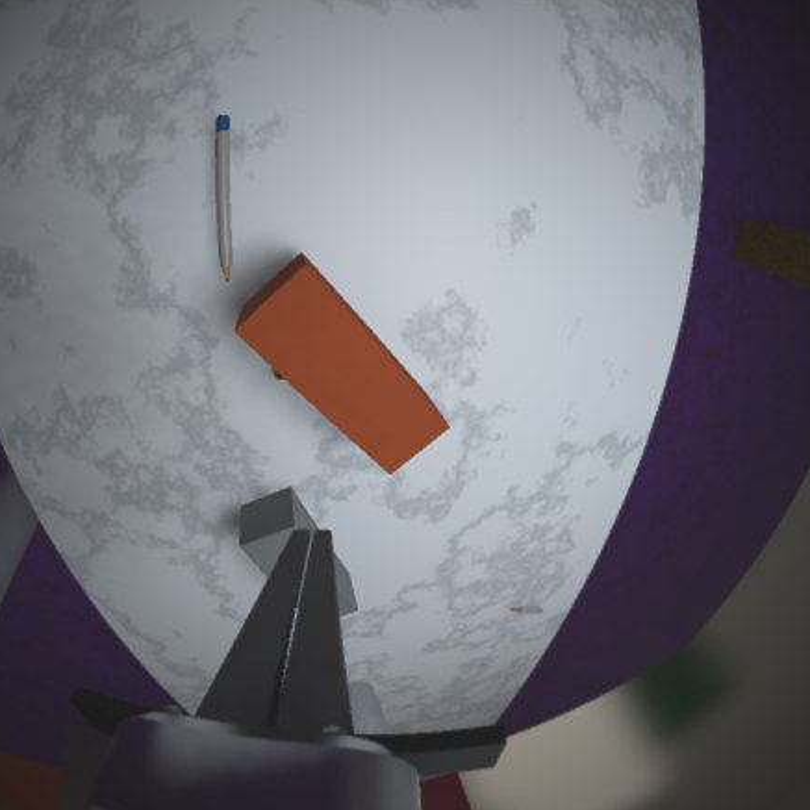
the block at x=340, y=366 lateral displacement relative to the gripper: 0.4 inches right
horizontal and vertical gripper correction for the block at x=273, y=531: 1.5 inches left, 2.0 inches down
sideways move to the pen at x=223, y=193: 1.9 inches left
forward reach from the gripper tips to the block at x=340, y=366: 2.1 inches
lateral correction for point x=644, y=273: right
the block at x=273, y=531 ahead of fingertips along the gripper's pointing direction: 2.6 inches
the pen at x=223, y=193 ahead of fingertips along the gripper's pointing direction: 2.5 inches
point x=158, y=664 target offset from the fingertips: 8.5 inches left, 11.3 inches down, 4.2 inches forward
